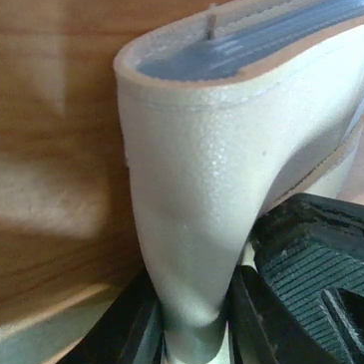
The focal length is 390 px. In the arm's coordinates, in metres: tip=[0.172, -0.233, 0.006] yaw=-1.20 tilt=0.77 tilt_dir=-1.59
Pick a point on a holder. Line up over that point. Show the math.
Holder: at (242, 136)
Spot straight below the gripper: (194, 289)
Error right in the image ≈ -0.001 m
Error up in the image ≈ 0.054 m
Image right, in the arm's axes = (cos(yaw), sin(yaw)) = (cos(-1.20), sin(-1.20)) = (0.362, -0.932)
Image up, in the arm's axes = (-sin(yaw), cos(yaw)) = (0.932, 0.362)
Move = error right × image right + error up × image up = -0.001 × (0.362, -0.932) + 0.054 × (0.932, 0.362) = (0.050, 0.020) m
Target = tip + move = (0.172, -0.233) + (0.050, 0.020) = (0.222, -0.213) m
Distance to move = √(0.050² + 0.020²) = 0.054 m
Lined up before the move (within 0.02 m)? 0.054 ≥ 0.02, so no
